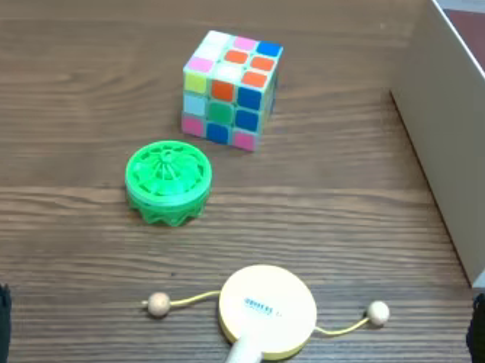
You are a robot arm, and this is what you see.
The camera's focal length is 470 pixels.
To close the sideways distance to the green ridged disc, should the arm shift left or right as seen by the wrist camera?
left
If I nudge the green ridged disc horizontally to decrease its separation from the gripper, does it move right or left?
right
